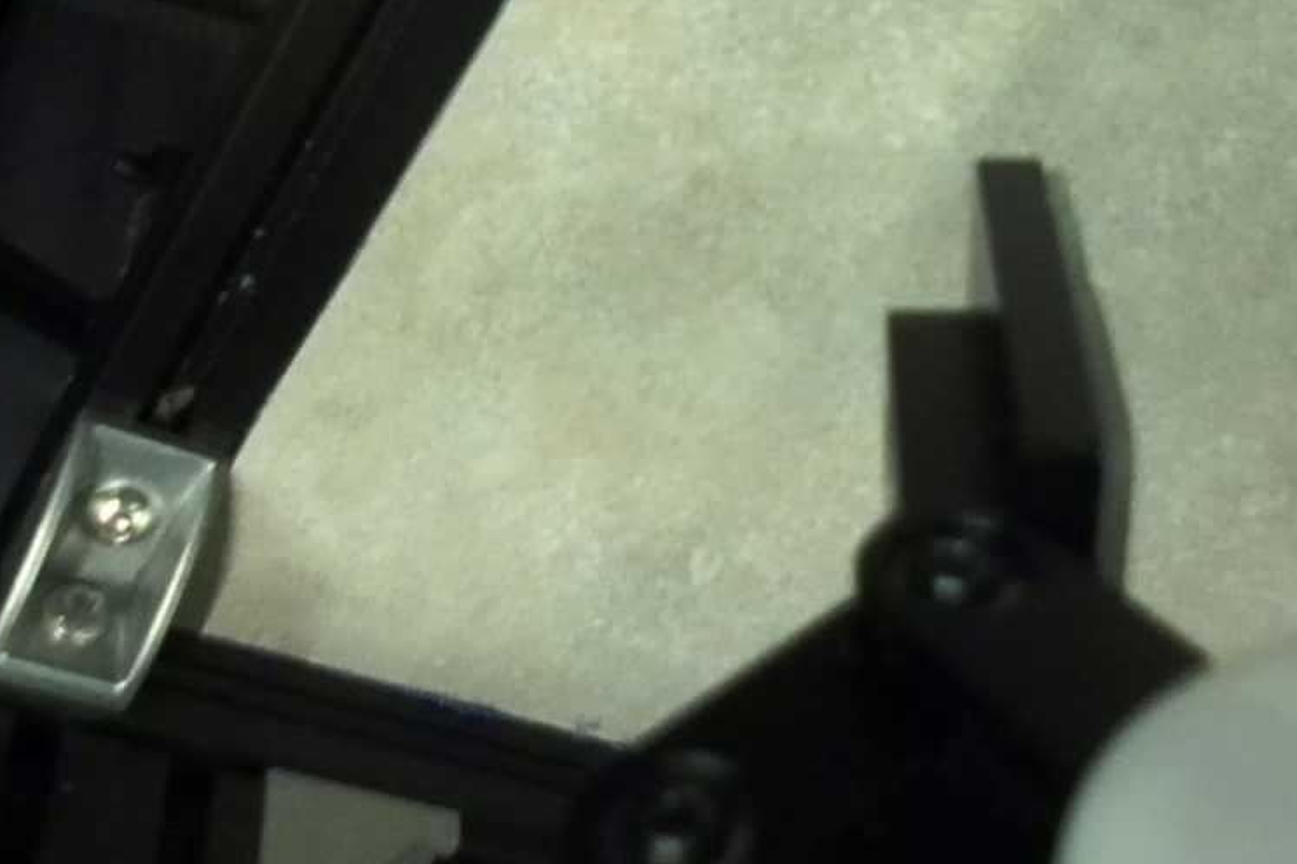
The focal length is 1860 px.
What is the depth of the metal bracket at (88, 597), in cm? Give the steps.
Actual span ~ 3.4 cm
Edges: (48, 700), (153, 437)
Span in pixels = sqrt((153 - 48)**2 + (700 - 437)**2) = 283 px
Distance from the camera = focal length * actual span / span in pixels = 1860 * 3.4 / 283 = 22.3 cm
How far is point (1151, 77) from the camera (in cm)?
23.7
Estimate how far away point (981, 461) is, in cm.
12.1
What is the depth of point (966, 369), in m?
0.13
